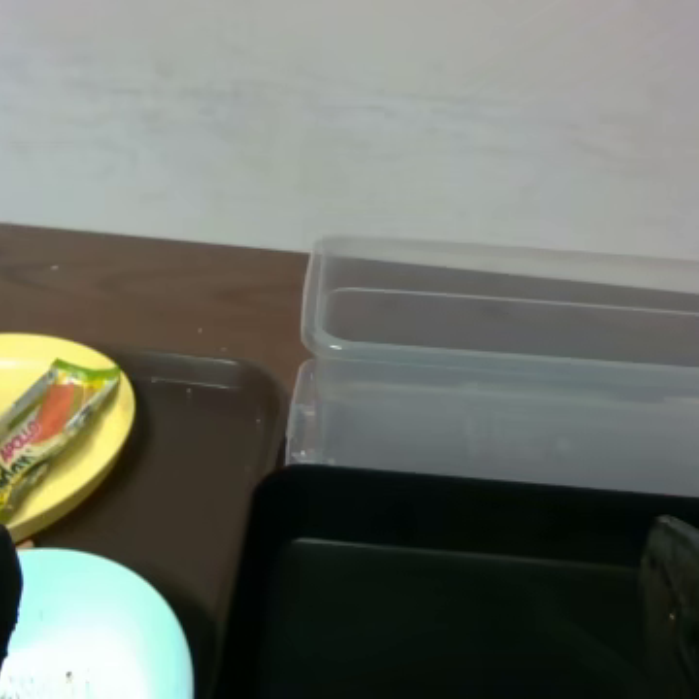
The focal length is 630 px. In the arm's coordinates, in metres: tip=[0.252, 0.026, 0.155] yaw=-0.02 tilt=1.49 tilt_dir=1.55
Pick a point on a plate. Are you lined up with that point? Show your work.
Plate: at (72, 476)
Spot straight below the gripper: below the image
Gap right in the image ≈ -0.123 m
Gap up in the image ≈ 0.184 m
Image right, in the arm's axes = (cos(yaw), sin(yaw)) = (cos(-0.02), sin(-0.02)) = (1.000, -0.020)
Image up, in the arm's axes = (-sin(yaw), cos(yaw)) = (0.020, 1.000)
Move = gap right × image right + gap up × image up = -0.123 × (1.000, -0.020) + 0.184 × (0.020, 1.000) = (-0.119, 0.186) m
Goal = tip + move = (0.252, 0.026) + (-0.119, 0.186) = (0.133, 0.212) m
Distance to move = √((-0.119)² + 0.186²) = 0.221 m
Lined up (within 0.02 m)? 0.221 ≥ 0.02, so no
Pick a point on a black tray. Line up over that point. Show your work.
Black tray: at (478, 565)
Spot straight below the gripper: below the image
Gap right in the image ≈ 0.082 m
Gap up in the image ≈ 0.146 m
Image right, in the arm's axes = (cos(yaw), sin(yaw)) = (cos(-0.02), sin(-0.02)) = (1.000, -0.020)
Image up, in the arm's axes = (-sin(yaw), cos(yaw)) = (0.020, 1.000)
Move = gap right × image right + gap up × image up = 0.082 × (1.000, -0.020) + 0.146 × (0.020, 1.000) = (0.085, 0.144) m
Goal = tip + move = (0.252, 0.026) + (0.085, 0.144) = (0.337, 0.170) m
Distance to move = √(0.085² + 0.144²) = 0.167 m
Lined up already (within 0.02 m)? 0.167 ≥ 0.02, so no
